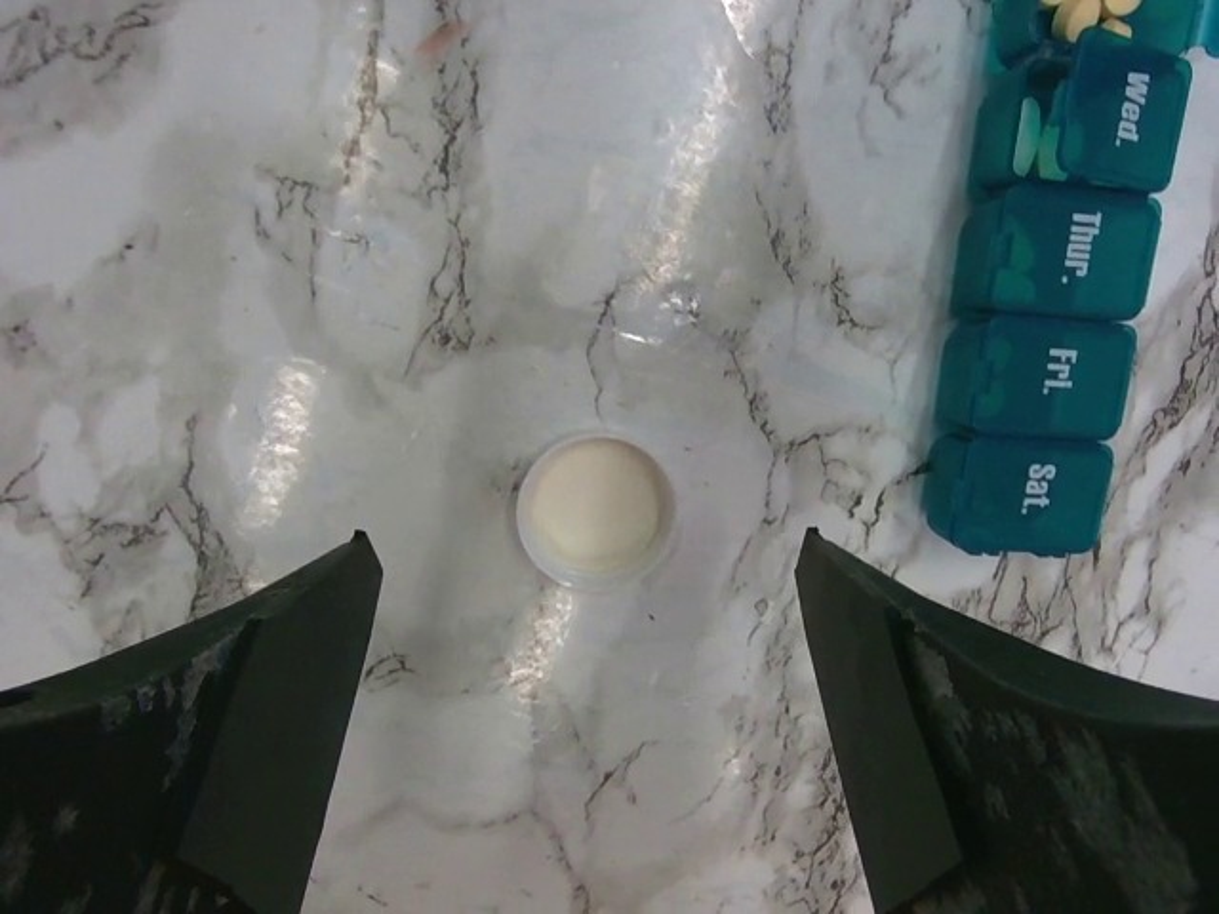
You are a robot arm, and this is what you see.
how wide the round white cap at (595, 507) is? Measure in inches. around 1.6 in
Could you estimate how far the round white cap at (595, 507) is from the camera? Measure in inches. around 7.7 in
